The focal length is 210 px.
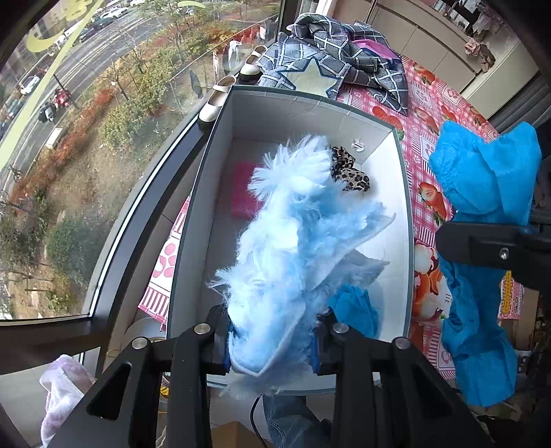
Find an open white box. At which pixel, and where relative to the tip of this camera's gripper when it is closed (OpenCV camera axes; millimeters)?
(395,192), offset (140, -82, 73)

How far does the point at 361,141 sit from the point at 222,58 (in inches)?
39.52

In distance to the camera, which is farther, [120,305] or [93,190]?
[93,190]

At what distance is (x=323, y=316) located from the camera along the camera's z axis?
0.081 metres

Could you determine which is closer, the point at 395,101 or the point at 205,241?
the point at 205,241

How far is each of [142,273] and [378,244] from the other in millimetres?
727

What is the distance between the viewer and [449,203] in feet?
1.011

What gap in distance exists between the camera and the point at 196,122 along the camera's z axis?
69.0cm

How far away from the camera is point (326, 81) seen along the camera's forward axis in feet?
1.017

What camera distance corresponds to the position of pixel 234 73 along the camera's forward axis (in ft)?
2.484

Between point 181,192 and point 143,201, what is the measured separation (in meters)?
0.148

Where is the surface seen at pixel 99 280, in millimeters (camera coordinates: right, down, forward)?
(-583, 154, 534)

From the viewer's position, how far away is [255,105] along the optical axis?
21.6cm

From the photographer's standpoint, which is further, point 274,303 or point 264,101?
point 264,101

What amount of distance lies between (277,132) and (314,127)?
0.051 m

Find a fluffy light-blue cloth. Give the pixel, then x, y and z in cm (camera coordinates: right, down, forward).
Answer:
[292,242], at (0.8, 0.2, 7.3)

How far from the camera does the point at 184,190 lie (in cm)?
71.9

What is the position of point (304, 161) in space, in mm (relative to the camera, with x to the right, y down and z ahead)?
(14, -29, 79)

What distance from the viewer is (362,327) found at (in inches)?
7.08
